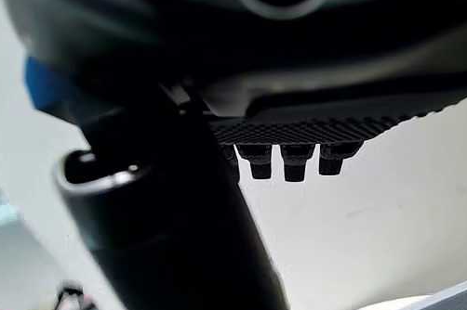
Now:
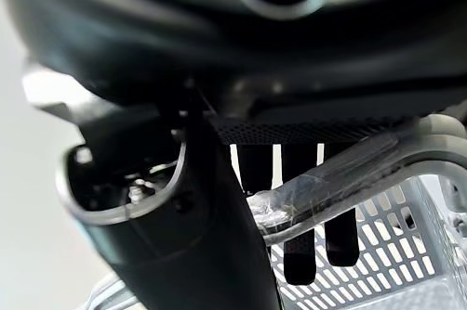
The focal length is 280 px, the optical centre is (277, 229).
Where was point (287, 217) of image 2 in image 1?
moved
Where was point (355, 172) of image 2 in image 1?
moved
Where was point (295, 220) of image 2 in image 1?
moved
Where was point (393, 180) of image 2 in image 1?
moved
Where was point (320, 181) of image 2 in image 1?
moved
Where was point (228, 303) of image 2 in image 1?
on the gripper
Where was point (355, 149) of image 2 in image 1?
moved
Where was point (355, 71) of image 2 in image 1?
on the gripper
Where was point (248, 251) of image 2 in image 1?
on the gripper
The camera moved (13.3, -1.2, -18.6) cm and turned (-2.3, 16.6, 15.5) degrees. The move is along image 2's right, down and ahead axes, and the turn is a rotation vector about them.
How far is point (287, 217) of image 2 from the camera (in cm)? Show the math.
Same point in image 1: it moved, so can't triangulate
Depth ~ 9.3 cm
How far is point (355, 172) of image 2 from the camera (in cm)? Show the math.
Same point in image 1: it moved, so can't triangulate
Depth ~ 8.7 cm
